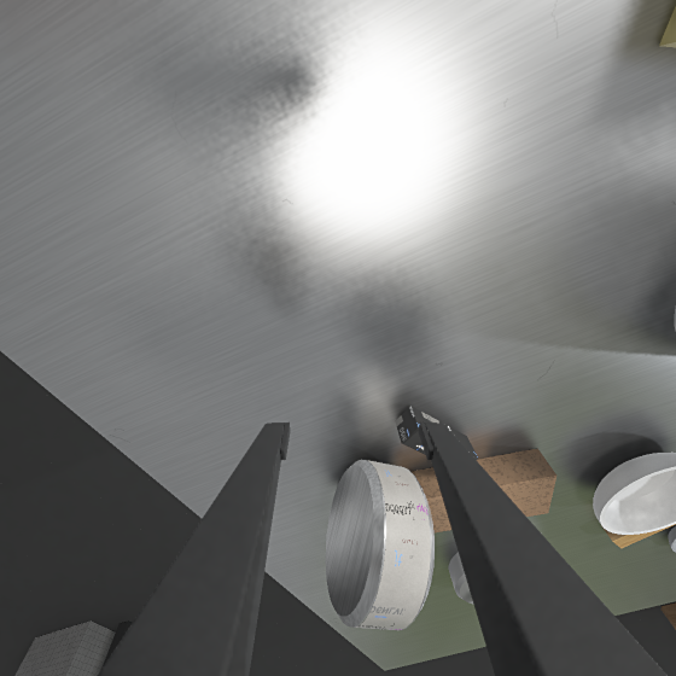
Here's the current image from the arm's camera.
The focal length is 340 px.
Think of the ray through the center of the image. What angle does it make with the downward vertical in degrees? 32
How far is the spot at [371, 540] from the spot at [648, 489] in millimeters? 243
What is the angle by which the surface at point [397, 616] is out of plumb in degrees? 82
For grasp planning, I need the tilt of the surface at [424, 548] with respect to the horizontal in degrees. 57
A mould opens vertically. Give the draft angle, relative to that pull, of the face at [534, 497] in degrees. 90
